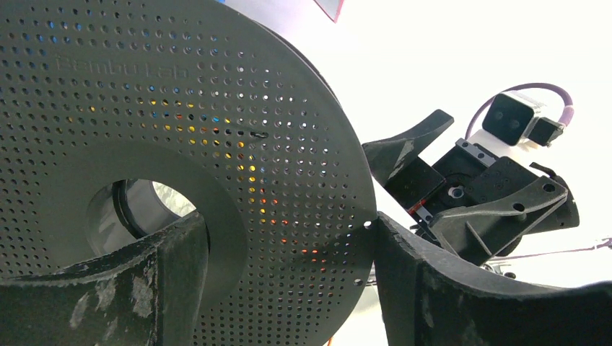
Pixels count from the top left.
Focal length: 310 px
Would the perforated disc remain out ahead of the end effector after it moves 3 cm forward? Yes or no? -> No.
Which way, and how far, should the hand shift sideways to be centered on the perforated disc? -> 4.7 cm left.
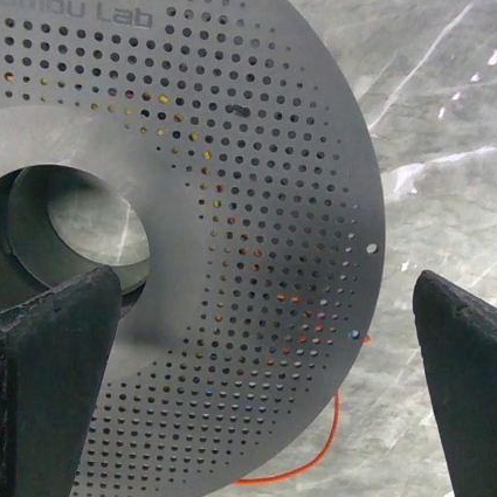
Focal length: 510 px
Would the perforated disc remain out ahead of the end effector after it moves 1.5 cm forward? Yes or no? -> Yes.
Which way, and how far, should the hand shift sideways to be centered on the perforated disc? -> 4.2 cm left.
